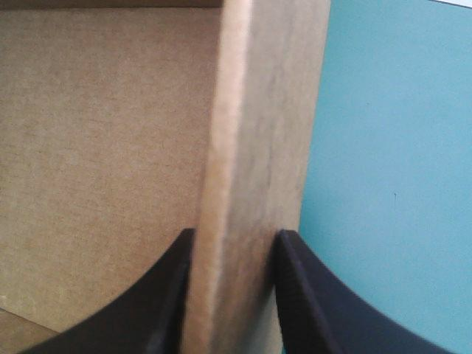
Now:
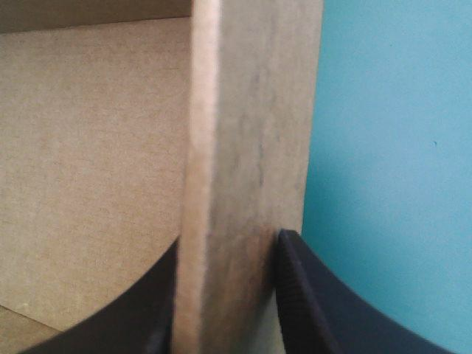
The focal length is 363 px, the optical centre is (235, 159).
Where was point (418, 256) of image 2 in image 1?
[369, 293]
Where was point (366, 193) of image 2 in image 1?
[331, 230]
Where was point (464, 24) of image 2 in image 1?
[432, 95]
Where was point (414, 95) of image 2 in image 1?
[383, 149]
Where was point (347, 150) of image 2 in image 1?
[319, 189]
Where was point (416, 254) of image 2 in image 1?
[367, 291]
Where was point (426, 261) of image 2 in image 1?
[375, 299]
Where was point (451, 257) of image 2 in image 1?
[397, 298]
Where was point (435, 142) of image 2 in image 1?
[395, 193]
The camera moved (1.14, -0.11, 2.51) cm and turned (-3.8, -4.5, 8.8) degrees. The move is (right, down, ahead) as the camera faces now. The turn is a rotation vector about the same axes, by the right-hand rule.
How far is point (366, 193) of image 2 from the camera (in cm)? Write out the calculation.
Same point in image 1: (331, 230)
Lens distortion: small
Without the rotation = (331, 230) rotated by (3.8, 4.5, -8.8) degrees = (369, 189)
Parallax in y = 189 - 193 = -4 px, too small to triangulate
Depth ≈ 30.6 cm
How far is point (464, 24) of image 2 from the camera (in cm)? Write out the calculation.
Same point in image 1: (432, 95)
Lens distortion: small
Without the rotation = (432, 95) rotated by (3.8, 4.5, -8.8) degrees = (459, 32)
Parallax in y = 32 - 24 = 8 px, too small to triangulate
Depth ≈ 30.1 cm
